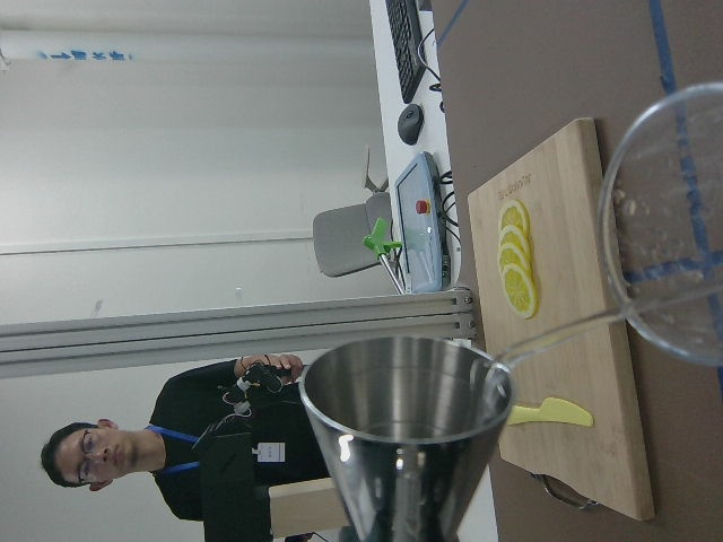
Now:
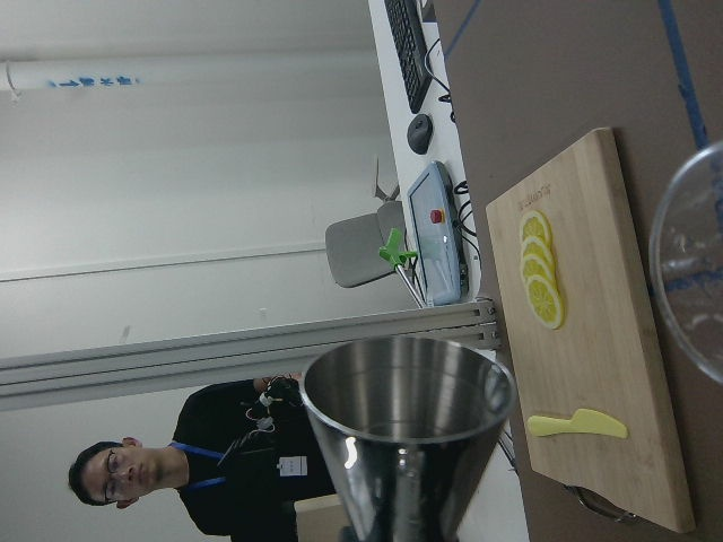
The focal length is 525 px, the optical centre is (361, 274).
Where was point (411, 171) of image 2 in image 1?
[400, 161]
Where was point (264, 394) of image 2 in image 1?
[242, 378]
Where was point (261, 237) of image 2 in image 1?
[248, 223]
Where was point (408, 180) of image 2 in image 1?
[396, 170]
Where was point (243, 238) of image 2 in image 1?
[230, 223]
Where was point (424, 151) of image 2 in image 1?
[413, 142]
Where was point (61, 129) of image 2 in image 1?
[50, 102]
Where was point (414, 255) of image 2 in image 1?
[398, 246]
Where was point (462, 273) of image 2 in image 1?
[444, 265]
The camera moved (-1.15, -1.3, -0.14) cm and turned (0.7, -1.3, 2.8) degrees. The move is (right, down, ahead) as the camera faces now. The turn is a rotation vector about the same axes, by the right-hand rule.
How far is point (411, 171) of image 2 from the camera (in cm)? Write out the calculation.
In image 1: (400, 161)
Lens distortion: small
With the camera's turn undone = (400, 161) rotated by (-0.7, 1.3, -2.8) degrees = (406, 165)
Shift in y = 165 - 171 = -6 px, too small to triangulate
Depth by eye ≈ 133.2 cm
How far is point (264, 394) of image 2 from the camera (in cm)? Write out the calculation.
In image 1: (242, 378)
Lens distortion: small
With the camera's turn undone = (242, 378) rotated by (-0.7, 1.3, -2.8) degrees = (260, 390)
Shift in x = 260 - 264 = -4 px, too small to triangulate
Depth by eye ≈ 126.4 cm
